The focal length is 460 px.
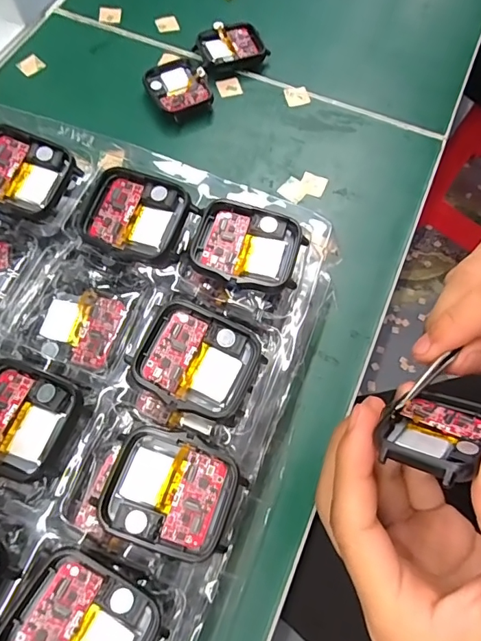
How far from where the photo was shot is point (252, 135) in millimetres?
296

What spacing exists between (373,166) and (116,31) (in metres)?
0.212

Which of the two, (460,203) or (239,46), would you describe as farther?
(460,203)

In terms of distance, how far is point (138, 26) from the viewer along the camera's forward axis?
335mm

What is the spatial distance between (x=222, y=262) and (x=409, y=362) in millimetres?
867

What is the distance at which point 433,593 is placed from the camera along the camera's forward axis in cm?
16.2

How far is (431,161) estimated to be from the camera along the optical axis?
0.949 ft

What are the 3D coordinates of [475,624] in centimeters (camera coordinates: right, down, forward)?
(8.0, 10.4, 15.2)

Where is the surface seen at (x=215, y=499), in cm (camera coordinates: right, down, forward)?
(-0.9, 6.3, 16.0)

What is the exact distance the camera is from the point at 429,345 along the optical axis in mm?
192

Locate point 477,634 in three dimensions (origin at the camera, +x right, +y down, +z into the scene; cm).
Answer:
(8.0, 10.6, 15.1)

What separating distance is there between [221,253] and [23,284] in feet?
0.283

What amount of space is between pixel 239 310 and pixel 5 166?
12.4cm

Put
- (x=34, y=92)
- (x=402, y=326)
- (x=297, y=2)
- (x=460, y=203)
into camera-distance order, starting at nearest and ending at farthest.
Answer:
(x=34, y=92), (x=297, y=2), (x=402, y=326), (x=460, y=203)

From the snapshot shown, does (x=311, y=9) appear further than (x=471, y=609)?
Yes

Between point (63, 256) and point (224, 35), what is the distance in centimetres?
21.4

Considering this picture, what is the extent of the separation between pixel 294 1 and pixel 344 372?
303mm

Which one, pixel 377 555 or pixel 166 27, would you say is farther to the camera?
pixel 166 27

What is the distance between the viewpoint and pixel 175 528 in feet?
0.514

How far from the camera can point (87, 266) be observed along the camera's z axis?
0.661ft

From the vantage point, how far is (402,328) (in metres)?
1.006

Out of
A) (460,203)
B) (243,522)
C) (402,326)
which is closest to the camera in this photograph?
(243,522)

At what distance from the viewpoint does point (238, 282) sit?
0.182 metres
